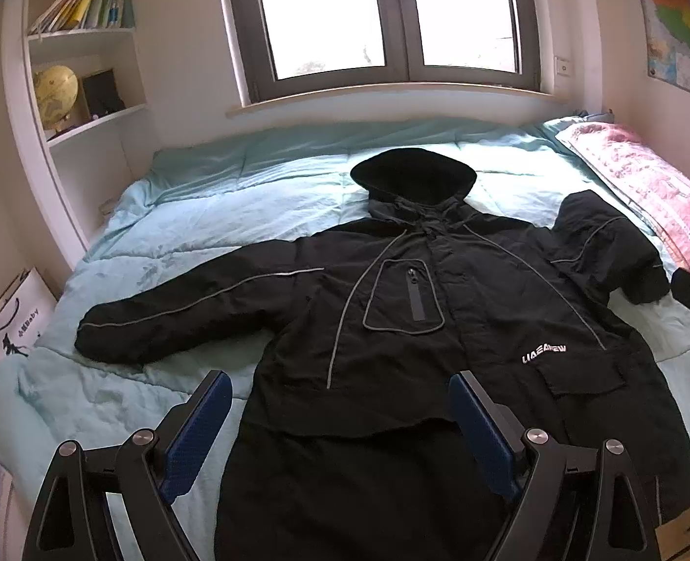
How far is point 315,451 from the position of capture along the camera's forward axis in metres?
0.257

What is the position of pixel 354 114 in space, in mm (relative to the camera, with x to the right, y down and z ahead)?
(35, -603, 981)

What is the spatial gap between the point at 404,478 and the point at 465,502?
0.208 feet

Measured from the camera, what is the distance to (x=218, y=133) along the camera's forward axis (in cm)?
100.1

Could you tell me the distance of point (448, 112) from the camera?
96.2 cm

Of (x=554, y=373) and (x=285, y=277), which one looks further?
(x=285, y=277)

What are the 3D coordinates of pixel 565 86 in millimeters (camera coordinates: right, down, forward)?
(928, -829, 820)

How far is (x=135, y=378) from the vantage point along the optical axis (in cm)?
36.0

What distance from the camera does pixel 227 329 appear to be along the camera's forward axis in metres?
0.392

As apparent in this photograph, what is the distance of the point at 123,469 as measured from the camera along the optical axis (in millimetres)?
51

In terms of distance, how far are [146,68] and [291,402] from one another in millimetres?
1307

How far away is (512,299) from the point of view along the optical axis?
40.6 cm

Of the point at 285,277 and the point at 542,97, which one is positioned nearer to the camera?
the point at 285,277

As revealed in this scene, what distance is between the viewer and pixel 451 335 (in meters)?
0.366

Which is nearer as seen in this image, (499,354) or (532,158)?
(499,354)

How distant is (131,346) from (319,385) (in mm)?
322

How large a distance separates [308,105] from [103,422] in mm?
1087

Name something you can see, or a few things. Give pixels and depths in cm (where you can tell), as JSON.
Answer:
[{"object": "bookshelf", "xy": [80, 54]}, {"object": "pale teal quilt", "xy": [202, 200], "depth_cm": 82.6}, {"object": "window", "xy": [383, 19]}]
